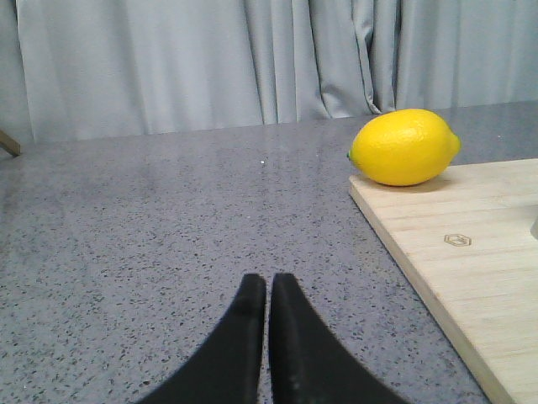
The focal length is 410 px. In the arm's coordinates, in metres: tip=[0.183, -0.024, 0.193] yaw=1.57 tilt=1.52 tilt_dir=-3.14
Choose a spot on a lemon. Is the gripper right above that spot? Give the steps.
Lemon: pixel (406, 146)
Spot straight below the gripper: below the image
Offset right in the image ≈ 0.113 m
Offset up in the image ≈ 0.226 m
Image right, in the arm's axes = (cos(yaw), sin(yaw)) = (cos(1.57), sin(1.57)) = (0.001, 1.000)
Image up, in the arm's axes = (-sin(yaw), cos(yaw)) = (-1.000, 0.001)
Move = offset right × image right + offset up × image up = 0.113 × (0.001, 1.000) + 0.226 × (-1.000, 0.001) = (-0.226, 0.113) m
Goal = tip + move = (0.183, -0.024) + (-0.226, 0.113) = (-0.043, 0.089) m
Distance to move = √((-0.226)² + 0.113²) = 0.253 m
Lined up (within 0.02 m)? 0.253 ≥ 0.02, so no
